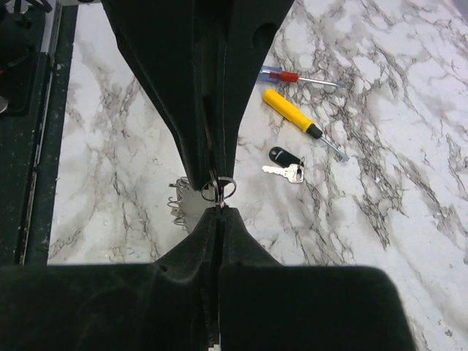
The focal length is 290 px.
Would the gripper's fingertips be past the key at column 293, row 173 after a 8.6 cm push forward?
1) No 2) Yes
1) No
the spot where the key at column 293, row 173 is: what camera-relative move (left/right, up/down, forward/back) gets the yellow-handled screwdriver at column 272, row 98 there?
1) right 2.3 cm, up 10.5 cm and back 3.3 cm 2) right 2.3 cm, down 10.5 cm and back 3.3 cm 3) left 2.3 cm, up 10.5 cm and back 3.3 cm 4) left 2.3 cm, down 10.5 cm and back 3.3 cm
2) right 2.3 cm, down 10.5 cm and back 3.3 cm
